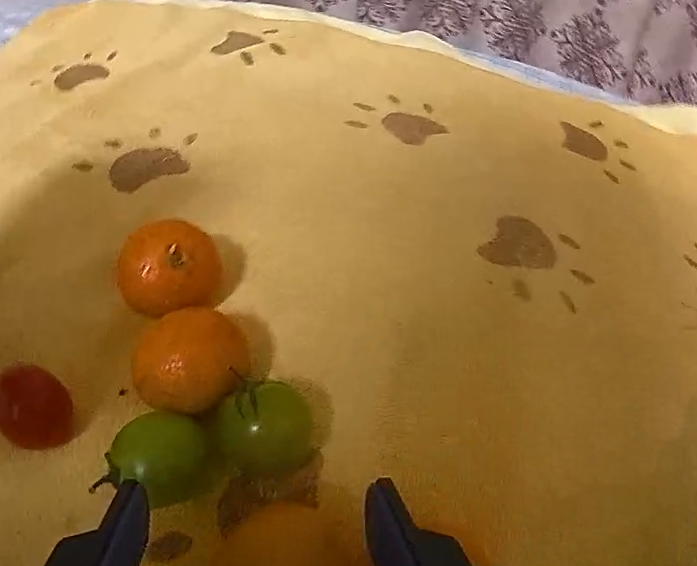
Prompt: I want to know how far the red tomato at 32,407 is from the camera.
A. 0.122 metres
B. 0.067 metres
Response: A

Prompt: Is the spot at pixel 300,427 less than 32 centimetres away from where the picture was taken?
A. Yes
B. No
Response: A

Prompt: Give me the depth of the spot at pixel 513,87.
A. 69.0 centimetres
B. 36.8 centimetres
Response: B

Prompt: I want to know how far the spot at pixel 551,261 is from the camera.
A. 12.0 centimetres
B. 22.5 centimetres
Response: B

